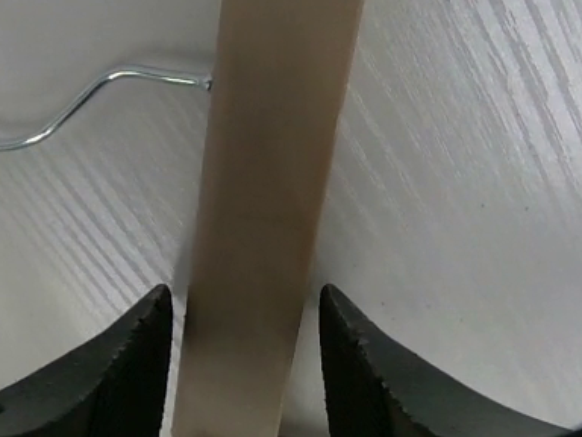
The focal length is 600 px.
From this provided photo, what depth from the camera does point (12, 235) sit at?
0.151 meters

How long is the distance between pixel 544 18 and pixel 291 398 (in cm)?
11.2

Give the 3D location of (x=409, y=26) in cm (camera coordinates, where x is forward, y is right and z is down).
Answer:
(12.9, 2.6, -4.1)

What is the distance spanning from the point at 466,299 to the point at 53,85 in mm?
113

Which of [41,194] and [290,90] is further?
[41,194]

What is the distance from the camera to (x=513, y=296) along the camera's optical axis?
0.149 m

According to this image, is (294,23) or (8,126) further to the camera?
(8,126)

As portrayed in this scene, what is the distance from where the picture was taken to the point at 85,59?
13.5cm

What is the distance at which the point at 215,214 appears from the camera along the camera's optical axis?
0.430 feet

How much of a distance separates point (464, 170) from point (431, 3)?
38 mm

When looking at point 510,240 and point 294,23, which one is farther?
point 510,240

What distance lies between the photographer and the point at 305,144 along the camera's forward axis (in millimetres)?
124

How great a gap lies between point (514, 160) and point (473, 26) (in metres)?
0.032

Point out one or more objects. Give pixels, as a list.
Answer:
- wooden hanger (281, 76)

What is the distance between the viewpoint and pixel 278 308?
13.7 centimetres

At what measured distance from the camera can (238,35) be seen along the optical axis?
0.119 m

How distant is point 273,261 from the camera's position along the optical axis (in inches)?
5.25

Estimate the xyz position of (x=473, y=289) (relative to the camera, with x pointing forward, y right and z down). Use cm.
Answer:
(14.9, 4.5, 1.7)
